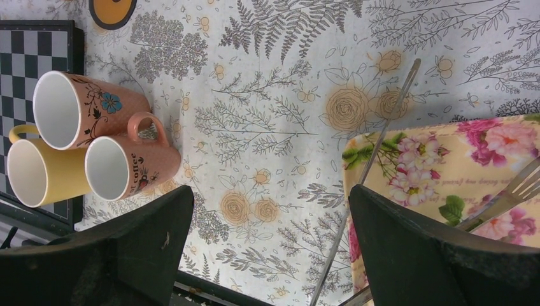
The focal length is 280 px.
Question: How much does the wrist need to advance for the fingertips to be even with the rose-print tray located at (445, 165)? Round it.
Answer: around 0.07 m

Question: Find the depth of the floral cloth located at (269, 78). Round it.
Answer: around 0.30 m

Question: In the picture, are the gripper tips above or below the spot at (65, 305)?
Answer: above

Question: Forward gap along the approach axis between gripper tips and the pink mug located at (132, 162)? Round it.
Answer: around 0.09 m

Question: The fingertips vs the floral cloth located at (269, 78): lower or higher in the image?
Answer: lower

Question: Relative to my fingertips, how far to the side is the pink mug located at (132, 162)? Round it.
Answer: 0.14 m to the left

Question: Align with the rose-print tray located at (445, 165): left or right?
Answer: right

